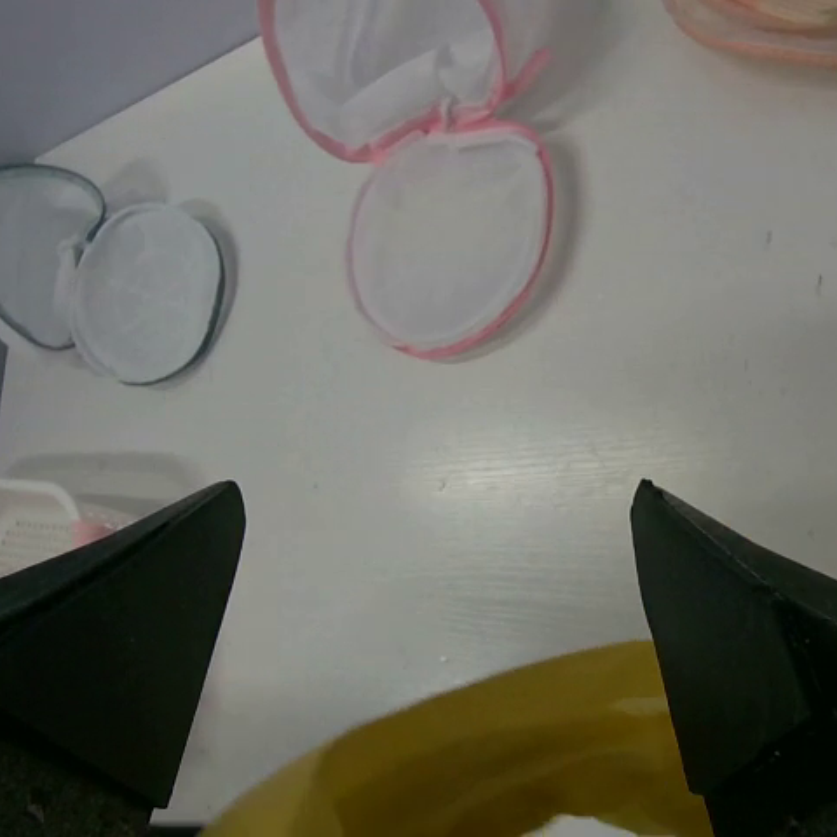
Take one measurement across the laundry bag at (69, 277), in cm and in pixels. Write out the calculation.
True size ≈ 15.4 cm
Edge pixels: (44, 351), (99, 193)
Size in the image = sqrt((99 - 44)^2 + (351 - 193)^2) = 167 px
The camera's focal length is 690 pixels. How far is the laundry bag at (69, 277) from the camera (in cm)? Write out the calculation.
Depth = focal length * true size / size in the image = 690 * 15.4 / 167 = 63.6 cm
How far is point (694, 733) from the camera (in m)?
0.11
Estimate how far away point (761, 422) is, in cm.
34.2
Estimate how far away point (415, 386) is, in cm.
46.1
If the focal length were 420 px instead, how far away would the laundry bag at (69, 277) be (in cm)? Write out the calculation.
Depth = focal length * true size / size in the image = 420 * 15.4 / 167 = 38.7 cm
